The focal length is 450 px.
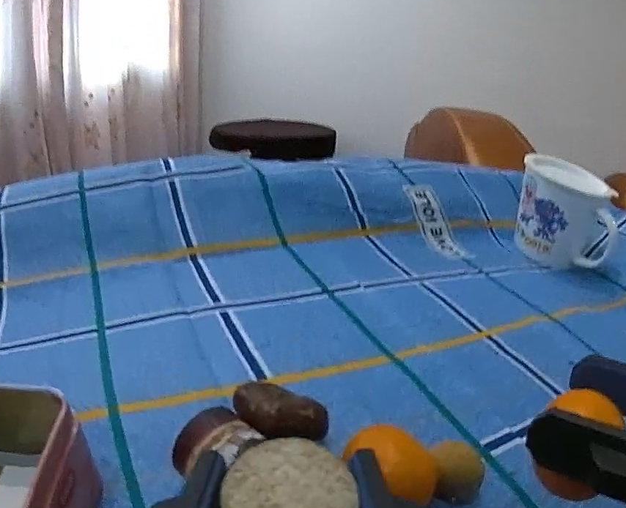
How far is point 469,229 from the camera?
0.45 meters

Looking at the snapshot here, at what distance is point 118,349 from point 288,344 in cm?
10.0

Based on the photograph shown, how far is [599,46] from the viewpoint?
6.890 ft

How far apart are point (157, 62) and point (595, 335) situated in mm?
2110

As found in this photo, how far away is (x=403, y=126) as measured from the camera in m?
2.44

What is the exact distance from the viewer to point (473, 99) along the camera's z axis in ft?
7.66

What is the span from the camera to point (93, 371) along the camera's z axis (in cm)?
21.7

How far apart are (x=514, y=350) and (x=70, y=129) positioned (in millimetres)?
1534

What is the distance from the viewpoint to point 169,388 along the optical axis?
0.694ft

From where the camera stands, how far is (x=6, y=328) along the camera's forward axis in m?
0.25

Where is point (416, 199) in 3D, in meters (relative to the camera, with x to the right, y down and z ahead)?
(0.102, -0.056, 0.434)

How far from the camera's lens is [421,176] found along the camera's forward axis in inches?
18.05

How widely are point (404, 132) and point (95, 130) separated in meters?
1.62

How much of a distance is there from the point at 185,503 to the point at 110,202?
314 millimetres

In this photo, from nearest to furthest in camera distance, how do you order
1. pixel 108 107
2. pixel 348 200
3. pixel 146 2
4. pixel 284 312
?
pixel 284 312, pixel 348 200, pixel 108 107, pixel 146 2

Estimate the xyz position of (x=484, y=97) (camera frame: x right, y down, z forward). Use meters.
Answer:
(0.961, -0.927, 2.324)

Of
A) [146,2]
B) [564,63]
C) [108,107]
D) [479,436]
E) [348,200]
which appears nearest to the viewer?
[479,436]

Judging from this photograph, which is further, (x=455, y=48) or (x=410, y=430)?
(x=455, y=48)

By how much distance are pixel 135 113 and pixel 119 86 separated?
0.22 meters

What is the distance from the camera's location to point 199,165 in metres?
0.39

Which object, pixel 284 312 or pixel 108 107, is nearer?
pixel 284 312

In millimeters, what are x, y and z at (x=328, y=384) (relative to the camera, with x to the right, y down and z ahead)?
(8, 67, 225)

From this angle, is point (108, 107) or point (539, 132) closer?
point (108, 107)
